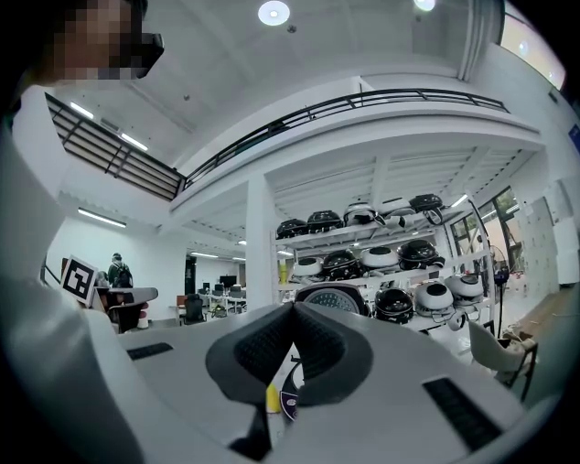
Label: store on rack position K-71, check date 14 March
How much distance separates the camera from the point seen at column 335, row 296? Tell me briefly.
Approximately 1.6 ft.
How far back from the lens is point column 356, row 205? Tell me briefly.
Maybe 3.8 ft.
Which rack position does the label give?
K-71
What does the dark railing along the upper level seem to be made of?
Painted metal
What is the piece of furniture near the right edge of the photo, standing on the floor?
It is a light-coloured chair with dark legs.
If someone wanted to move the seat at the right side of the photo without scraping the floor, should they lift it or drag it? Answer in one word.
Lift
